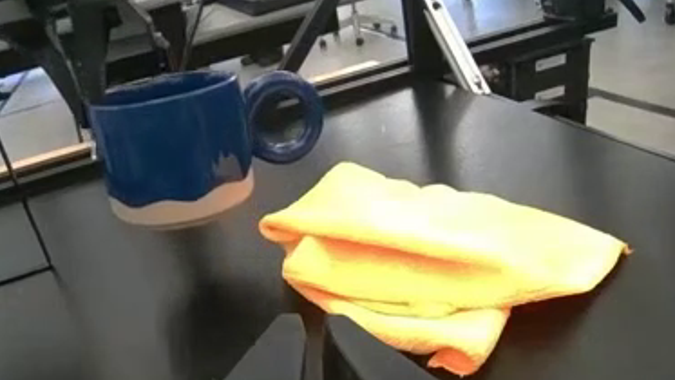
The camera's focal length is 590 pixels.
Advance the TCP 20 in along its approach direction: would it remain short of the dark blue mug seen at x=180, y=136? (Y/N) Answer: N.
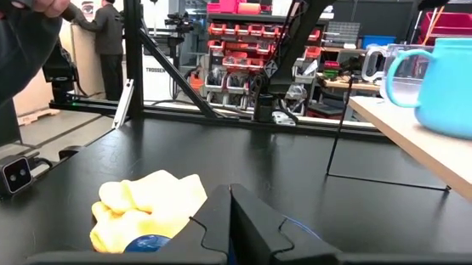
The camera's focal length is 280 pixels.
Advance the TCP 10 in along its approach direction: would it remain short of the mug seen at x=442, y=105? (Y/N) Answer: N.
